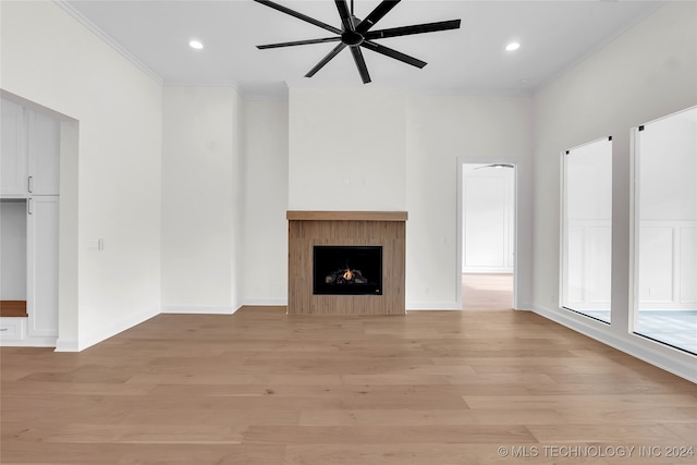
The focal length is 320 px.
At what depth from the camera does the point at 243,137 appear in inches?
191

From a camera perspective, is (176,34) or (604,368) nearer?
(604,368)

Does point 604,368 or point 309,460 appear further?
point 604,368

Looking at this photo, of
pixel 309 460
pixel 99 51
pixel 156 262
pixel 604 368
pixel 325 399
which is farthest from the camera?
pixel 156 262

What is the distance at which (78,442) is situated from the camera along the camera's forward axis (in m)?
1.72

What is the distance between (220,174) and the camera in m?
4.44

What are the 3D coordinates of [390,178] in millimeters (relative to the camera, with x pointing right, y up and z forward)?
(587, 762, 4531)

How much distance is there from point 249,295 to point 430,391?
11.1 ft

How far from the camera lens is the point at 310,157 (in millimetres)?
4500

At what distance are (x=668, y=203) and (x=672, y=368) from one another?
1393 millimetres

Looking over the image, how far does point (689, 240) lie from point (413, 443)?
2.84 metres

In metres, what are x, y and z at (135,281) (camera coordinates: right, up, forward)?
(-2.58, -0.59, 3.92)

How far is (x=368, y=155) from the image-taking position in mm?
4520

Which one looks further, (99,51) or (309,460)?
(99,51)

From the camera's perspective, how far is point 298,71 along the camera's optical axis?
4.12 m

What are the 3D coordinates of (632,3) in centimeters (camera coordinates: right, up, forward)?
(246, 198, 281)

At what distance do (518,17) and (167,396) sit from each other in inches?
170

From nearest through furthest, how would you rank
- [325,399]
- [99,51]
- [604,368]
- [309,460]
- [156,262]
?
[309,460] < [325,399] < [604,368] < [99,51] < [156,262]

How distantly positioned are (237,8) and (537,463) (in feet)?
12.9

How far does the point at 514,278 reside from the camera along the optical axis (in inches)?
190

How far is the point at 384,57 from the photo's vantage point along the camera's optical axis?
146 inches

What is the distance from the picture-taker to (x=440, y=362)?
279 cm

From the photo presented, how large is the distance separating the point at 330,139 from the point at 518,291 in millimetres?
3488
